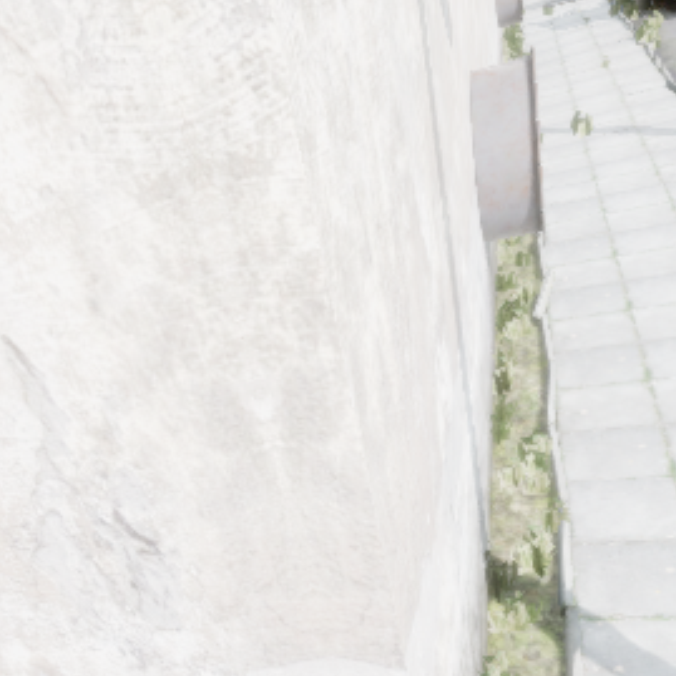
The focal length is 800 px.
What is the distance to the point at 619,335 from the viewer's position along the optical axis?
11.6m

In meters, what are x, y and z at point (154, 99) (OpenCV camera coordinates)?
(-0.52, -0.64, 2.34)

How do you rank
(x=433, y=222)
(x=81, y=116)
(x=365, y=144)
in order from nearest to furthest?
(x=81, y=116), (x=365, y=144), (x=433, y=222)

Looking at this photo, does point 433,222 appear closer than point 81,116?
No

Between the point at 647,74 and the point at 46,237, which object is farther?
the point at 647,74

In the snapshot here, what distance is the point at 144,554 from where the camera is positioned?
309 centimetres

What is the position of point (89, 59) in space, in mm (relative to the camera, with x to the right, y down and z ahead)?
(-697, -745, 2322)

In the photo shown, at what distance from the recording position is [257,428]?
275cm

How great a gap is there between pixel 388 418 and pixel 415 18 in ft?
10.2

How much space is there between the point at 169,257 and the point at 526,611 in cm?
547

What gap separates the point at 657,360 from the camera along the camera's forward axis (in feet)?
35.5

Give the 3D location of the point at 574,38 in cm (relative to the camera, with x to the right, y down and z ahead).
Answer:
(730, -933, 3150)

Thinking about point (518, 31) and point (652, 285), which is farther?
point (518, 31)

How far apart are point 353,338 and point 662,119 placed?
19081mm

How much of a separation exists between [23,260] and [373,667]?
6.75ft

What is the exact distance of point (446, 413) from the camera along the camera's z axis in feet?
17.5

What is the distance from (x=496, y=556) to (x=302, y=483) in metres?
5.64

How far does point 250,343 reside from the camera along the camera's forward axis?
262 centimetres

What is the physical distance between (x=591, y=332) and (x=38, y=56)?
34.1ft

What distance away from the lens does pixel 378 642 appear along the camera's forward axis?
10.2 ft

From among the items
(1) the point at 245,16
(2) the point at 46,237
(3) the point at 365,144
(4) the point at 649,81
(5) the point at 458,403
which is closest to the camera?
(1) the point at 245,16

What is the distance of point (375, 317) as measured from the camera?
3.22m

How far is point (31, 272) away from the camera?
2.62 metres
